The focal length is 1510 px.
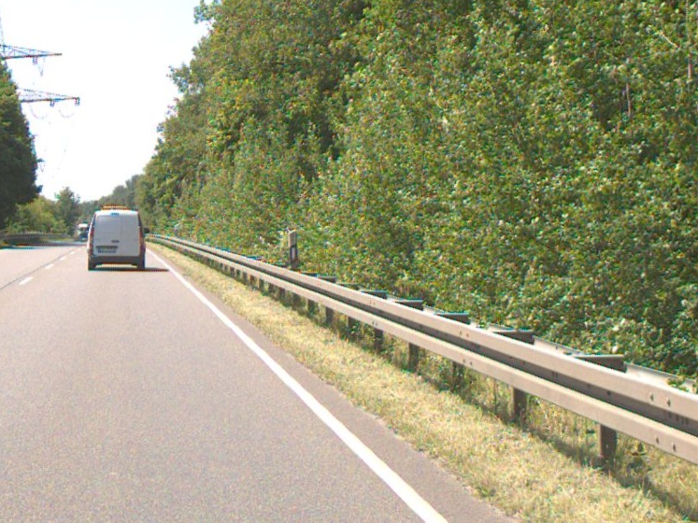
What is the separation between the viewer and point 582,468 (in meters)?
8.68

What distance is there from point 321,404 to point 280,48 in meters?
39.1

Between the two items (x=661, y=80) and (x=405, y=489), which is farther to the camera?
(x=661, y=80)

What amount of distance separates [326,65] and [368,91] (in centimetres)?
1093

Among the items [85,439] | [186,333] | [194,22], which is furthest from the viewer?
[194,22]

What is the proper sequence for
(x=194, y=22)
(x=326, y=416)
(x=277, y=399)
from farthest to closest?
(x=194, y=22)
(x=277, y=399)
(x=326, y=416)

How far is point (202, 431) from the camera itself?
10.9 meters

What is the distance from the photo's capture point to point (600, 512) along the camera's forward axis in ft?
25.4

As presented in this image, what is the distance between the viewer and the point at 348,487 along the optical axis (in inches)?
343

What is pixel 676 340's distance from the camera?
13.2 m

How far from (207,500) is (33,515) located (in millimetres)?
985

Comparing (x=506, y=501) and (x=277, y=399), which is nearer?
(x=506, y=501)

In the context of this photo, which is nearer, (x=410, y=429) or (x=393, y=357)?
(x=410, y=429)

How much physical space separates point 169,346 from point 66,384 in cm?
458

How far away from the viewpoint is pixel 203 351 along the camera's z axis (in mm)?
17464

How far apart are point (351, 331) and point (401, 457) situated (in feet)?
29.6

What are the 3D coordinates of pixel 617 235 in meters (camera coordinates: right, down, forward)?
(2.35, -0.22, 13.78)

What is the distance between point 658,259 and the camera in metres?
14.2

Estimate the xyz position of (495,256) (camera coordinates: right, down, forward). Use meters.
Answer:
(1.64, -0.06, 17.34)

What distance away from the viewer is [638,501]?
784 cm

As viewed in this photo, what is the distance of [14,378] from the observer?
14200mm

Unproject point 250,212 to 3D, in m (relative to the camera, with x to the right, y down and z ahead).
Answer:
(-3.12, -1.48, 48.16)

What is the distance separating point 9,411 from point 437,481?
14.0ft
